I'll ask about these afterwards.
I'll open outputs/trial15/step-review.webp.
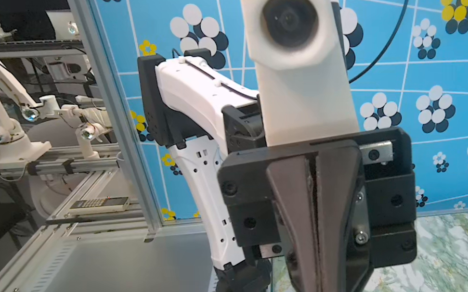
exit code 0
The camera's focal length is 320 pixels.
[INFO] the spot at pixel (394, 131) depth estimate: 158 millimeters
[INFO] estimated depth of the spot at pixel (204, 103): 397 millimeters
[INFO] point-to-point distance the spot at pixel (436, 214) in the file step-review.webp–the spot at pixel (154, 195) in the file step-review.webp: 731 millimeters
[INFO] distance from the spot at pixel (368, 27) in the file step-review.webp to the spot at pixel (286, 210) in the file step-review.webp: 655 millimeters
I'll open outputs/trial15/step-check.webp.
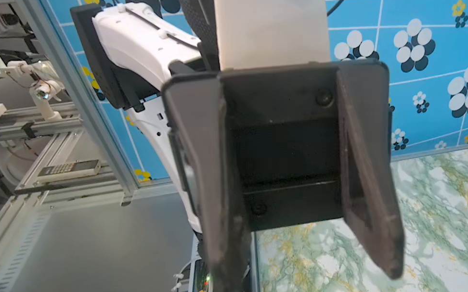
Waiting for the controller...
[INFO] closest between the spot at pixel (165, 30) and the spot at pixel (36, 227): The spot at pixel (165, 30)
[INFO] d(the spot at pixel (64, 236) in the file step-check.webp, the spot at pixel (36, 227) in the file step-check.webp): 83 millimeters
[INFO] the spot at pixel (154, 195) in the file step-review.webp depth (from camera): 876 millimeters
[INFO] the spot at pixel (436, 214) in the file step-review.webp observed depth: 751 millimeters
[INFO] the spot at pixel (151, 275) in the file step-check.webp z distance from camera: 678 millimeters
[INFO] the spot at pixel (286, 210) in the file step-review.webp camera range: 135 millimeters
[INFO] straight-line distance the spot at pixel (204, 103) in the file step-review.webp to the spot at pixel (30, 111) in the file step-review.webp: 1041 millimeters
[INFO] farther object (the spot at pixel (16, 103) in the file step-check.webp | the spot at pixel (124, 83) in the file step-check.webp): The spot at pixel (16, 103) in the file step-check.webp
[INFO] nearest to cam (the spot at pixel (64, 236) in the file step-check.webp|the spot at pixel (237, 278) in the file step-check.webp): The spot at pixel (237, 278) in the file step-check.webp
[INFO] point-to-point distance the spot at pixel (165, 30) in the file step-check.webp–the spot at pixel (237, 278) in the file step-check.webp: 374 millimeters
